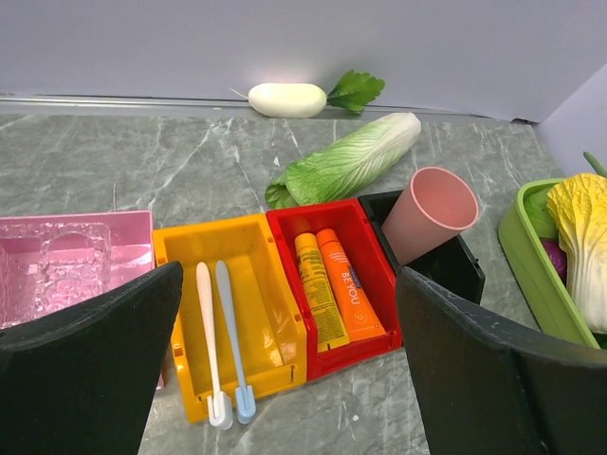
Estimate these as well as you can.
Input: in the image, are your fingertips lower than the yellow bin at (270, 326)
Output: No.
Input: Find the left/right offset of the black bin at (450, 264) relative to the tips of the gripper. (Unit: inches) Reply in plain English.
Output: The left/right displacement of the black bin at (450, 264) relative to the tool tip is 7.8 in right.
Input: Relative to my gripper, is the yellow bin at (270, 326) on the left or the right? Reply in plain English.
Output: The side of the gripper that the yellow bin at (270, 326) is on is the left.
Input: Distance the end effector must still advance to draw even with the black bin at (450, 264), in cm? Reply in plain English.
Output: The forward offset of the black bin at (450, 264) from the gripper's fingertips along the gripper's axis is 19.7 cm.
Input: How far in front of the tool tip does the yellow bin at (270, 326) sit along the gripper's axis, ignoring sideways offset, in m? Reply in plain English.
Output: The fingertips would draw even with the yellow bin at (270, 326) after a forward move of 0.104 m.
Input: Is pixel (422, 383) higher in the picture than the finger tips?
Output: No.
